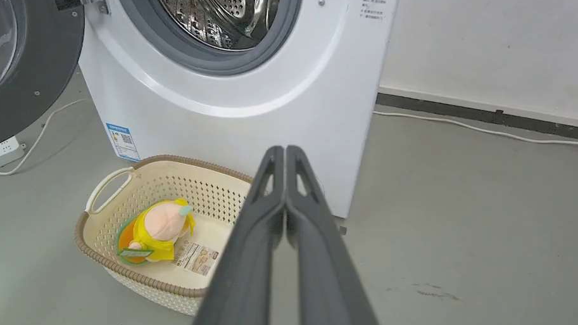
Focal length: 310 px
What's the grasp width for the yellow soft toy seen at (159, 226)? I need it in cm. Roughly is fine. Answer in JSON. Answer: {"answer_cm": 10}
From the image, estimate how long the yellow soft toy seen at (159, 226) really is. I need it in cm. Roughly is fine. Answer in JSON. Answer: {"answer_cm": 14}
